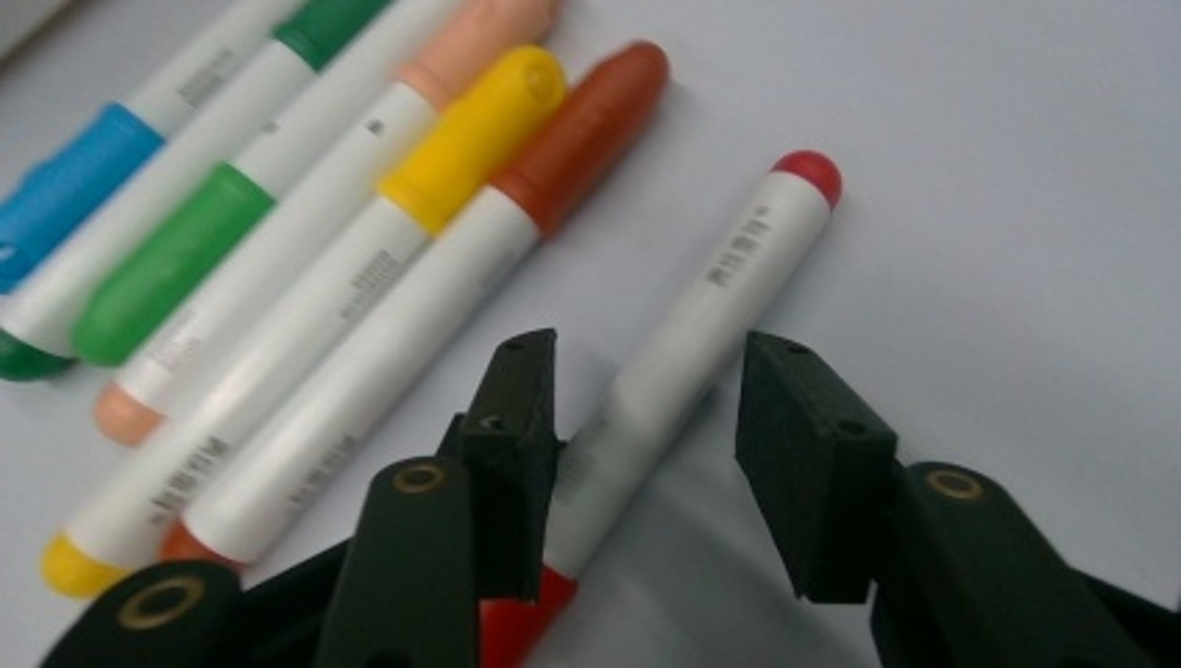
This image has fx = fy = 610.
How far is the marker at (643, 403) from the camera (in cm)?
10.9
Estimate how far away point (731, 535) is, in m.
0.109
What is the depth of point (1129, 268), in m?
0.118
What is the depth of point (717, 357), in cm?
10.9
